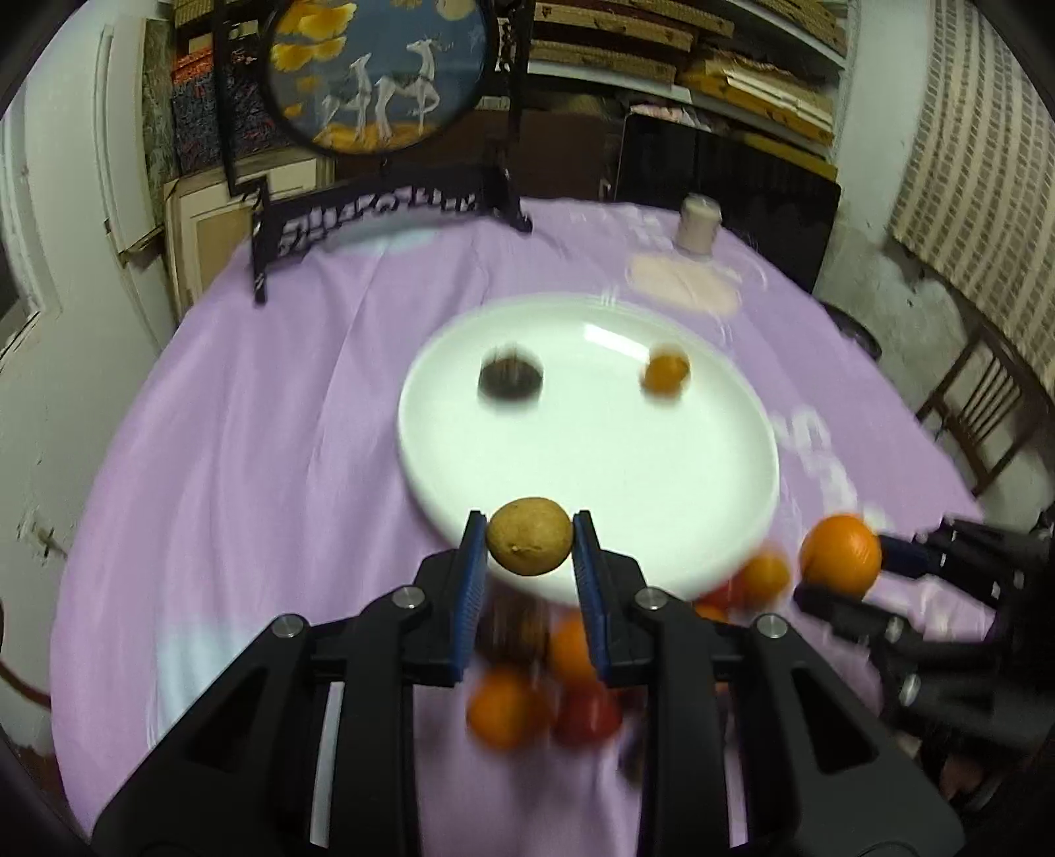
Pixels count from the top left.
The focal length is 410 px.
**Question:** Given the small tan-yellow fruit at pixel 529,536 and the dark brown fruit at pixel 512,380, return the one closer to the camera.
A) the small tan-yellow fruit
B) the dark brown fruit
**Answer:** A) the small tan-yellow fruit

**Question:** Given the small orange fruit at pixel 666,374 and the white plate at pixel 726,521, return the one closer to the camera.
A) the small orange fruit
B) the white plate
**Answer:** B) the white plate

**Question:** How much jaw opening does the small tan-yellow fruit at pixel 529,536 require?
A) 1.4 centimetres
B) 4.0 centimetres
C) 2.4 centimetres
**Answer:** C) 2.4 centimetres

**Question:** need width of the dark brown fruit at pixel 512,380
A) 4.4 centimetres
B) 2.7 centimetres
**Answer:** A) 4.4 centimetres

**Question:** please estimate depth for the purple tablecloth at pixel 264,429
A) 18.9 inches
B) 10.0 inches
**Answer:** B) 10.0 inches

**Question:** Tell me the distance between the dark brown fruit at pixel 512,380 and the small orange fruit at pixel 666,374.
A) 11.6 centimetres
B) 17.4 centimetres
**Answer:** A) 11.6 centimetres

